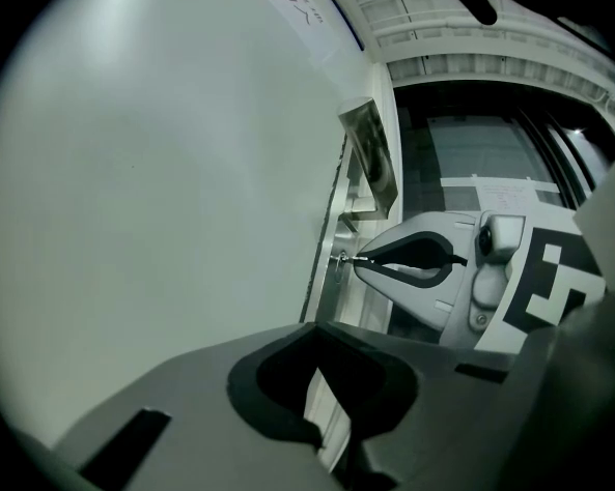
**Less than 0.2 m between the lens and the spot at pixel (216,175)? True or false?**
True.

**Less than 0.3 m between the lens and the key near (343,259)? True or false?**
True.

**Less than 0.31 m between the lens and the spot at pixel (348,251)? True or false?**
True.

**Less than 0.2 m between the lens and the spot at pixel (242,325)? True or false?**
True.

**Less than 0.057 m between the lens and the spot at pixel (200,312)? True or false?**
False.

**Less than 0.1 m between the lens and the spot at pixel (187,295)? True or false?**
True.

